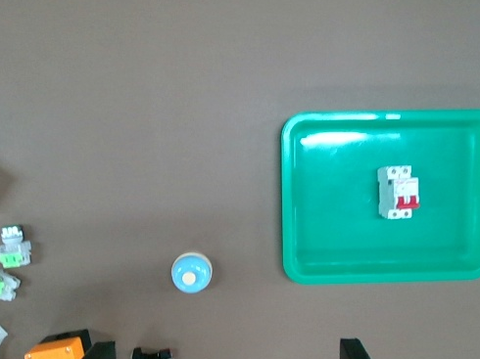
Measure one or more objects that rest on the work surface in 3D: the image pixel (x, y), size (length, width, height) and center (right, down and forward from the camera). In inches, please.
- blue round button: [191, 273]; [2.2, 2.2, 1.5]; [-2.9, 5.7, 23.2] in

